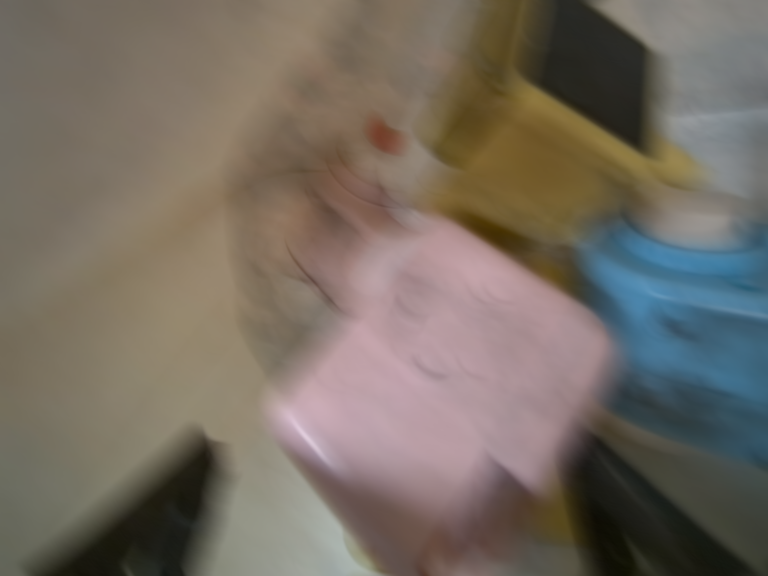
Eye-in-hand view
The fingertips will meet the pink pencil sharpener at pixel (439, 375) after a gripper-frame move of one centimetre to the right, three centimetres up and zero centimetres forward.
